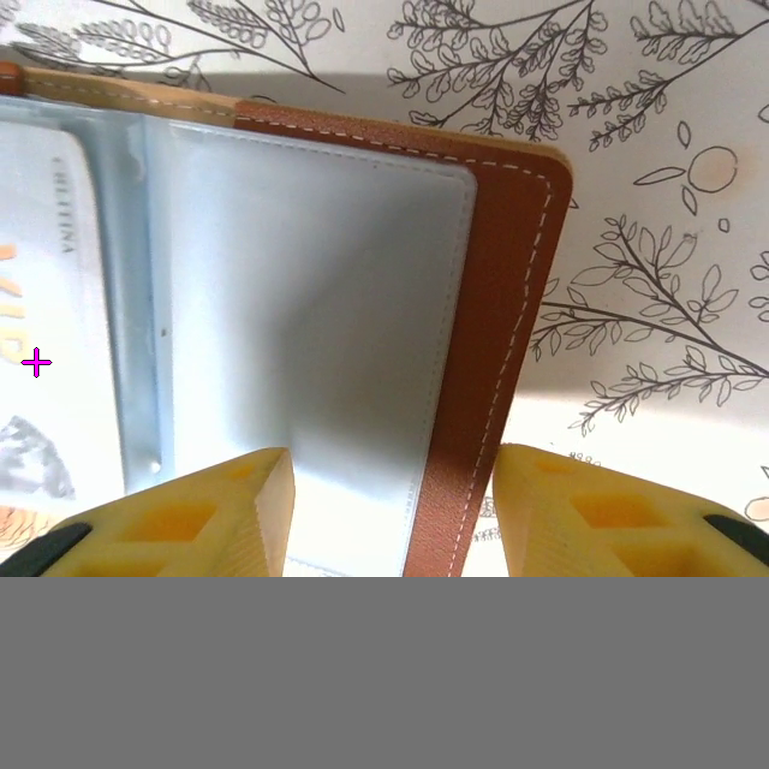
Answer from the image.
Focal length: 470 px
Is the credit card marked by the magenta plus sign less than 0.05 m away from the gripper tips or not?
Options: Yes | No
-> No
